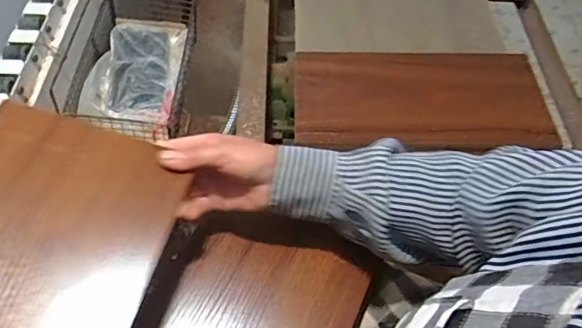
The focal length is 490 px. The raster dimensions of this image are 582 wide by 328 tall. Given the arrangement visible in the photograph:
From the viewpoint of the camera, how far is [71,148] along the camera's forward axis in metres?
0.447

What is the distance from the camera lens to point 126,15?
0.791 m

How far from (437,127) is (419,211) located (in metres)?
0.309

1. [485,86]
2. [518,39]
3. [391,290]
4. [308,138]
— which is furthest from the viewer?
[518,39]

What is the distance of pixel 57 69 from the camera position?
59.0 centimetres

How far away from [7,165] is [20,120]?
0.047 m

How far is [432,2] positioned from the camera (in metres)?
0.968

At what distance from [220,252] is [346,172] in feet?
0.526

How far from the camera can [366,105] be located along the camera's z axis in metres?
0.763

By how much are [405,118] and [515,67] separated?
234 millimetres

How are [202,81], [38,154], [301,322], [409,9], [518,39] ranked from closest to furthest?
[38,154] < [301,322] < [409,9] < [202,81] < [518,39]

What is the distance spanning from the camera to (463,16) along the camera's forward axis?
99.8 cm

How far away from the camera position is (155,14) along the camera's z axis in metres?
0.798

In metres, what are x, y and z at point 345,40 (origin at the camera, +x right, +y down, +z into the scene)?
(0.107, -0.242, 0.972)

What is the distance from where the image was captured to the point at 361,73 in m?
0.802

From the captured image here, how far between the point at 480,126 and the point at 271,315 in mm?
458

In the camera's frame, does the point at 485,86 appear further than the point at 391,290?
Yes

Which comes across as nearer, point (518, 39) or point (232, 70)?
point (232, 70)

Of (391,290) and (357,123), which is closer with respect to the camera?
(391,290)

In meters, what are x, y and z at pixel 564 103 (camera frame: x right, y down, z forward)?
(0.542, -0.120, 0.978)

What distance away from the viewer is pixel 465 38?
955 mm

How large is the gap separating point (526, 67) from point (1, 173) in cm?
78.1

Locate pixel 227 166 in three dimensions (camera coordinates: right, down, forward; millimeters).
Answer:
(-58, 2, 453)
